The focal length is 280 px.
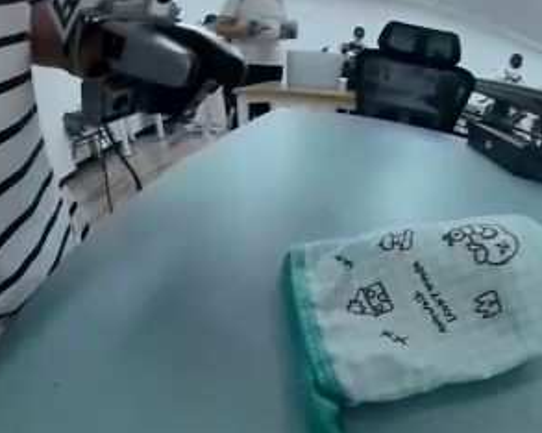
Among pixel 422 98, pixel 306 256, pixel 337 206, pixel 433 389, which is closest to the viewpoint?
pixel 433 389

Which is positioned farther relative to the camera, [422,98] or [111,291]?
[422,98]

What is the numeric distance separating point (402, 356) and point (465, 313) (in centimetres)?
5.4

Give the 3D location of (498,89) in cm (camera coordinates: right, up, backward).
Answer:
(95.9, 68.8, -107.6)

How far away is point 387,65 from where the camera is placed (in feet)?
4.046

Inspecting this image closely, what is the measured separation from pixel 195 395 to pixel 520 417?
215 millimetres

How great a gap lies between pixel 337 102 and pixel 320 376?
170.0cm

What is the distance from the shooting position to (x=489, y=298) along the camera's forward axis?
13.9 cm

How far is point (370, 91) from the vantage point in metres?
1.293

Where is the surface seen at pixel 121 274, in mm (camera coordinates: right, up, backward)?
(-137, -44, -257)

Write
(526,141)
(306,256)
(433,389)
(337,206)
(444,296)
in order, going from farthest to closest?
(526,141) > (337,206) > (306,256) > (444,296) > (433,389)

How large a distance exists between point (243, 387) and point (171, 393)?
0.045 metres

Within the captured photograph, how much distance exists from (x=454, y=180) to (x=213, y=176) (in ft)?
1.332

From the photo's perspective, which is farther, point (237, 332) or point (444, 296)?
point (237, 332)

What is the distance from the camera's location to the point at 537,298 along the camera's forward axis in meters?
0.126

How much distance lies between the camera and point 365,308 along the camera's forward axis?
17.2cm

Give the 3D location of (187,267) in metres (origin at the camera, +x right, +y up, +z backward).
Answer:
(-0.074, -0.041, -0.257)

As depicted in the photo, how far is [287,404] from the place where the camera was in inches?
5.43

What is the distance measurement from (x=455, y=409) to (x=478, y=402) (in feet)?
0.061

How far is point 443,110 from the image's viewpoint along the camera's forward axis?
116.9 centimetres

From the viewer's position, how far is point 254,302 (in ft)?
0.699

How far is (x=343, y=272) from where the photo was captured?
0.198 m
